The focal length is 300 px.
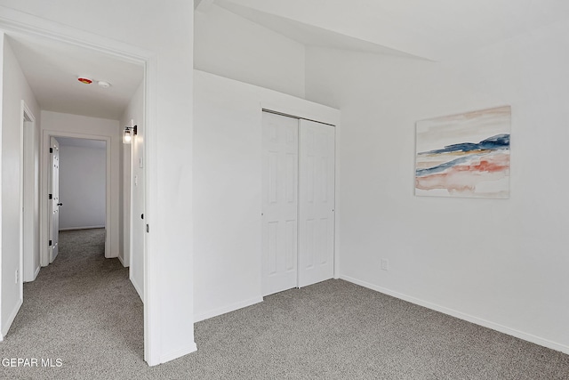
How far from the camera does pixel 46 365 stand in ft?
6.34

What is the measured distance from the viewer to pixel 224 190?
2762 millimetres

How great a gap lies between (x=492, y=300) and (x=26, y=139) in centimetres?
509

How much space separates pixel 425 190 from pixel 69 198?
8.34 meters

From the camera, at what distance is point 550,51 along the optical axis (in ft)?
7.24

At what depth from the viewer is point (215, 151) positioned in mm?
2703

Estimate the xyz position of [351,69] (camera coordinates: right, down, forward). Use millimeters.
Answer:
(808, -1446, 3570)

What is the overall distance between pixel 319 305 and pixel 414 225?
1.26 m

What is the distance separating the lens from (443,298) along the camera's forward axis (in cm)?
282

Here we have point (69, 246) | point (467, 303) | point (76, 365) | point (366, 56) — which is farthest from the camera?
point (69, 246)

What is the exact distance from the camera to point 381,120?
10.8 feet

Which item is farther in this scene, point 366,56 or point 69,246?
point 69,246

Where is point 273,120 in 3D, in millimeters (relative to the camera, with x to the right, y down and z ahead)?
(-119, -742, 3174)

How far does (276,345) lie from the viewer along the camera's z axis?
2.19m

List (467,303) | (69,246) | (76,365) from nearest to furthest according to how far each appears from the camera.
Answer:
(76,365), (467,303), (69,246)

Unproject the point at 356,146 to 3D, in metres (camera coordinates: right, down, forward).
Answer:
(0.86, -0.52, 3.55)

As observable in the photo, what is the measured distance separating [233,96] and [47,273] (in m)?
3.41

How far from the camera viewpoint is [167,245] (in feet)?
6.57

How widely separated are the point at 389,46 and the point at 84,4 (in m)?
2.39

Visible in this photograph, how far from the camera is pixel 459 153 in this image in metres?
2.69

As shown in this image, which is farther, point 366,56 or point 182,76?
point 366,56

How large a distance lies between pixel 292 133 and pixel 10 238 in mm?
2712

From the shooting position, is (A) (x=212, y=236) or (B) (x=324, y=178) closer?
(A) (x=212, y=236)
